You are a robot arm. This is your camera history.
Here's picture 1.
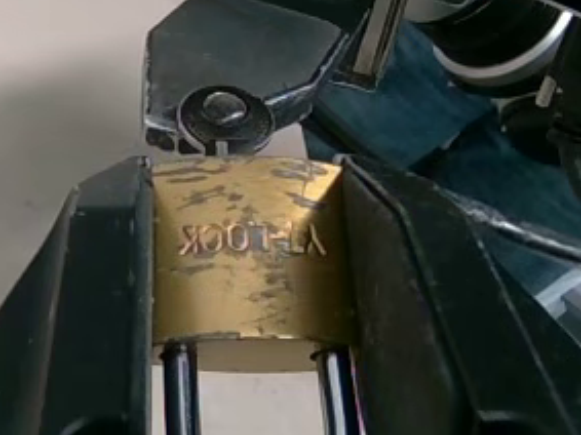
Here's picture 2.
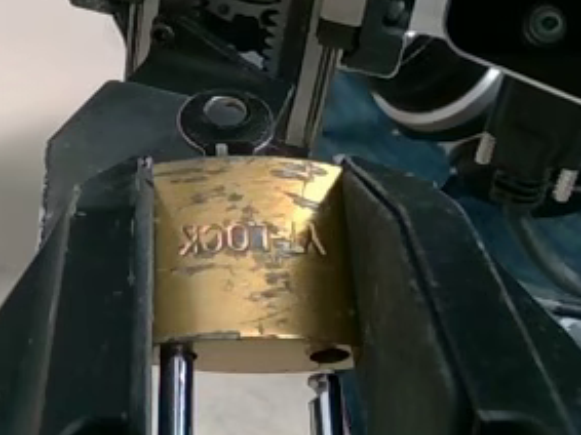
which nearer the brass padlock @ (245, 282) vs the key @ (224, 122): The brass padlock.
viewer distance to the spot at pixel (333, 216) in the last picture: 3.8 inches.
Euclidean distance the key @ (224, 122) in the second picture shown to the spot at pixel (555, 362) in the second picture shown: 3.1 inches.
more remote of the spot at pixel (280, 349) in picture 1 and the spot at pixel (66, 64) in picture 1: The spot at pixel (66, 64) in picture 1.
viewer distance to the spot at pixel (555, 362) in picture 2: 2.7 inches.
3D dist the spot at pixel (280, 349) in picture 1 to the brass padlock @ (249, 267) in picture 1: 0.4 inches.
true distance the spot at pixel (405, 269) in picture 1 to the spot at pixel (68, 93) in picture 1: 12.1 inches.
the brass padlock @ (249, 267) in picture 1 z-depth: 3.4 inches.
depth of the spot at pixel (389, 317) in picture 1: 3.2 inches.
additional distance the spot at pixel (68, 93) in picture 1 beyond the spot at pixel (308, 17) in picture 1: 7.7 inches.
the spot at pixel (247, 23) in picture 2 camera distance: 6.2 inches.
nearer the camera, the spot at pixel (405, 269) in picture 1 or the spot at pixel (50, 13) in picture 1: The spot at pixel (405, 269) in picture 1.
